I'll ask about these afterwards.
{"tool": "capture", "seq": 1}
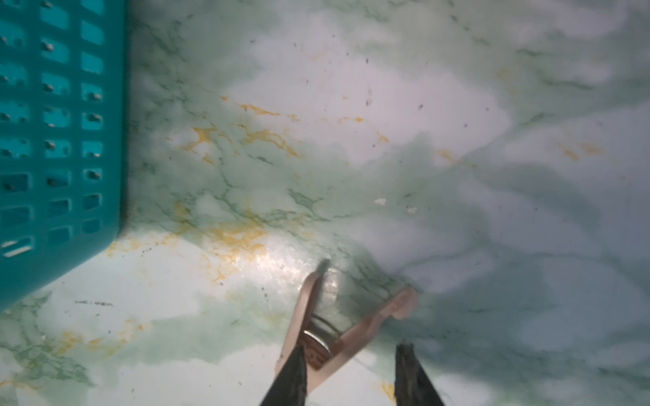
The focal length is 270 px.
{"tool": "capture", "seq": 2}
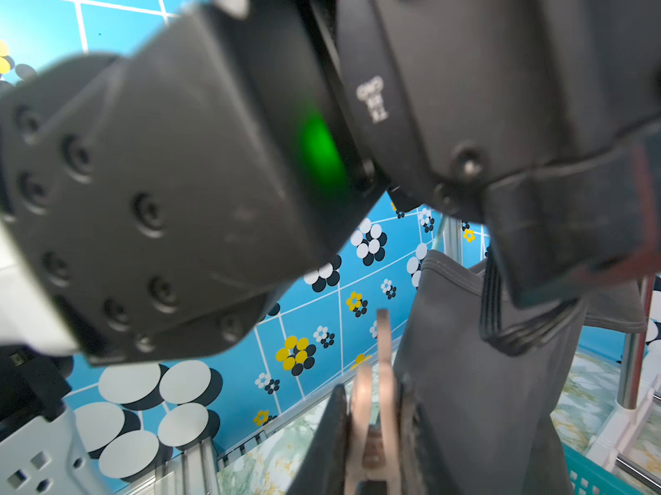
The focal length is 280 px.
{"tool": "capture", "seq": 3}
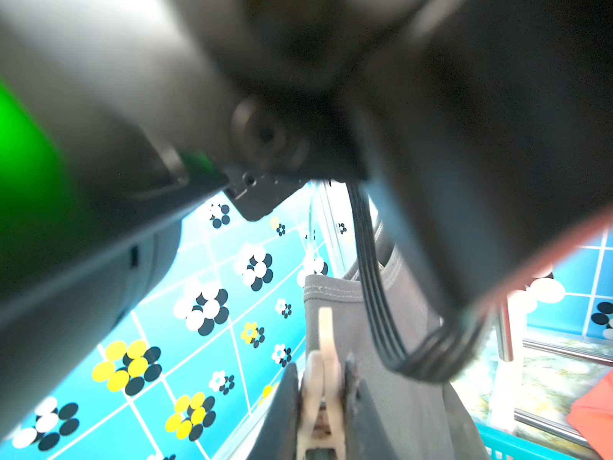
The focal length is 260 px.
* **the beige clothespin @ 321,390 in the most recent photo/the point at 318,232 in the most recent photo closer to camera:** The beige clothespin @ 321,390 in the most recent photo.
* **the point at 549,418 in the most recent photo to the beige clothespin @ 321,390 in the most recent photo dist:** 0.535 m.
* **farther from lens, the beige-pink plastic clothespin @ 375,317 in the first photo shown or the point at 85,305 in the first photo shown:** The point at 85,305 in the first photo shown.
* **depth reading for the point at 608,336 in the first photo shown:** 0.091 m.
